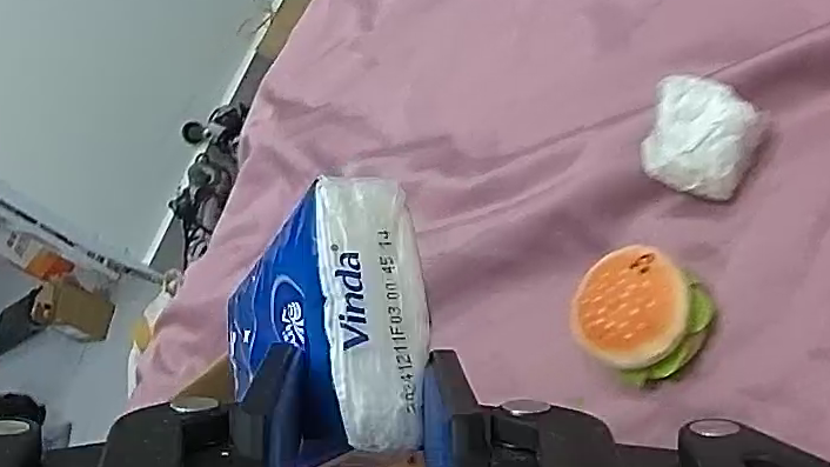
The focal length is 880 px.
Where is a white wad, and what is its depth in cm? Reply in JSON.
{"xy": [700, 140], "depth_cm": 31.1}
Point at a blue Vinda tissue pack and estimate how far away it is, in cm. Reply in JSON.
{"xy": [329, 317], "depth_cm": 12.6}
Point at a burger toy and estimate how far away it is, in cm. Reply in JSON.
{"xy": [641, 317], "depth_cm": 29.8}
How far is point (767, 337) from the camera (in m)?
0.280
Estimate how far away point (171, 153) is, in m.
1.541
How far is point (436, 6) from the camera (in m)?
0.545
